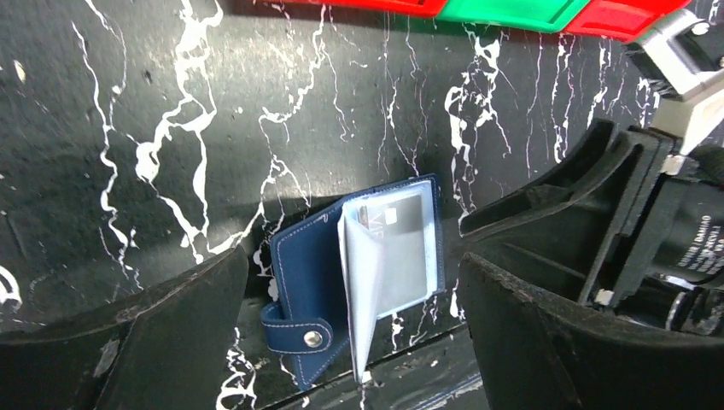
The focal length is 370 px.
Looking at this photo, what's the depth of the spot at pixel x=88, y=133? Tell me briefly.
Its depth is about 18.3 centimeters.
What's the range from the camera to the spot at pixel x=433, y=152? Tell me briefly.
Around 28.8 centimeters.
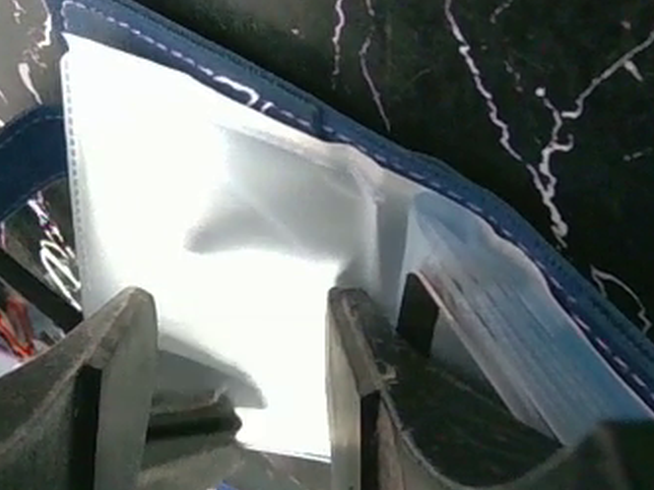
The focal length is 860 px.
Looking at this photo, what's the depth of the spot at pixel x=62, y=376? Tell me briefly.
Its depth is about 9.9 centimeters.
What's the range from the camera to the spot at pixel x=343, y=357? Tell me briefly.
Around 11.8 centimeters.
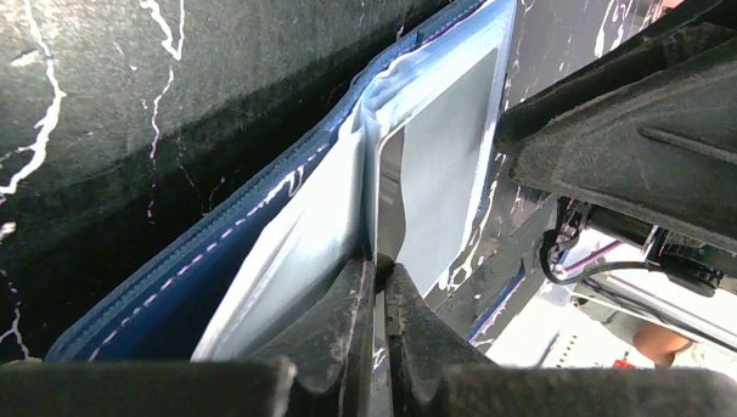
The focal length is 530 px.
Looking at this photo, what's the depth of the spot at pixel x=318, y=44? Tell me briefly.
Its depth is about 10.7 centimeters.
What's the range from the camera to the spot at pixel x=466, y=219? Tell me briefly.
Around 19.0 centimeters.
